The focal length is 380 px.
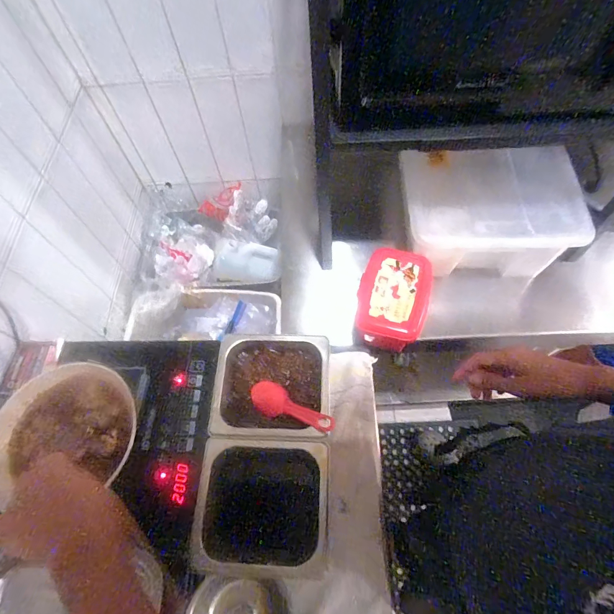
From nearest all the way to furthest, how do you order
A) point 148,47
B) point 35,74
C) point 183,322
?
point 35,74
point 148,47
point 183,322

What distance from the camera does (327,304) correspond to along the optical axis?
0.72 metres

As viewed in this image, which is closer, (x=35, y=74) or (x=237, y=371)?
(x=237, y=371)

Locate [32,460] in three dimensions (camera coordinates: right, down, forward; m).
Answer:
(-0.379, 0.212, 0.519)

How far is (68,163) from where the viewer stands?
808mm

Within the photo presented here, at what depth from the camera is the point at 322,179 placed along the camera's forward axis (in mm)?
572

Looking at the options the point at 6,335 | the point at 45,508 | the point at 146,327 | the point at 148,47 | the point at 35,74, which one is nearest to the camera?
the point at 45,508

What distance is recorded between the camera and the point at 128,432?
1.773ft

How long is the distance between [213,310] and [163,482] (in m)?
0.56

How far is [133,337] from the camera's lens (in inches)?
37.19

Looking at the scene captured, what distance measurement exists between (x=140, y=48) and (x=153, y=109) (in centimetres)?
14.4

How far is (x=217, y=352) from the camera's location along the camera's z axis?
0.61 meters

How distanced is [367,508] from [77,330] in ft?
2.24

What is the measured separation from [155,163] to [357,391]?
0.86m

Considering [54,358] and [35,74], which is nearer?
[54,358]

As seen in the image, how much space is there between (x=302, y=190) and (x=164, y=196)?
46.7 centimetres

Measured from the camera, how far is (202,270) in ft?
3.56

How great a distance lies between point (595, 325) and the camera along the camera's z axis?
66.4 centimetres

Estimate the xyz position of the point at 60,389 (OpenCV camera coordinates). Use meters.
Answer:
(-0.366, 0.123, 0.559)

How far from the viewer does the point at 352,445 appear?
597 millimetres

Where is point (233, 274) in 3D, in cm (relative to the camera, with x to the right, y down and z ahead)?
(-21.4, -9.6, 110.3)

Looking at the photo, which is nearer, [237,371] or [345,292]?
[237,371]

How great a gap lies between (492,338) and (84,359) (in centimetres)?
67.1
